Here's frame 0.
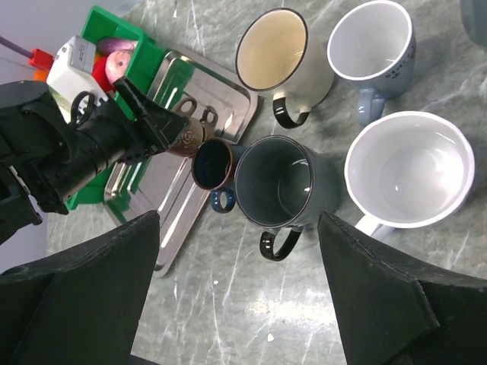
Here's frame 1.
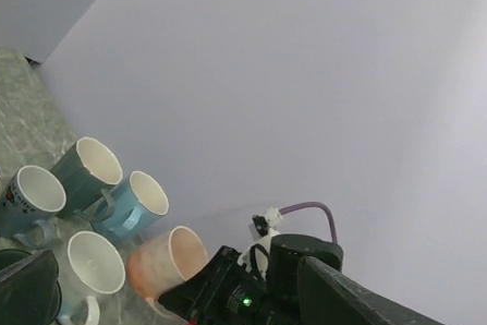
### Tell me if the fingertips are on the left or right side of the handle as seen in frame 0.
Left

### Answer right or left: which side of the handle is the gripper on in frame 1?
Right

